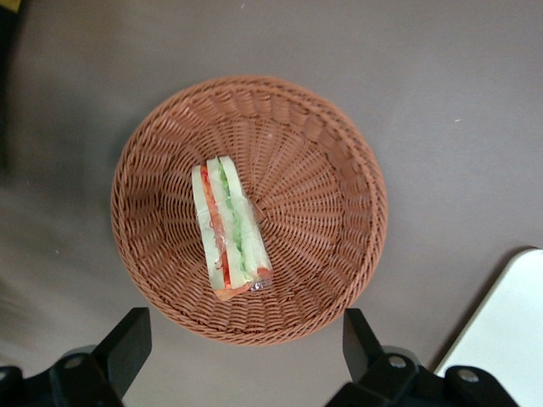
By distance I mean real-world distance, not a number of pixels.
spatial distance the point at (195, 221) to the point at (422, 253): 27.6 cm
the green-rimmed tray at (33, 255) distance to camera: Green-rimmed tray not visible
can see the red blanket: No
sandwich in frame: Yes
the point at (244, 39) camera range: 36.0 cm
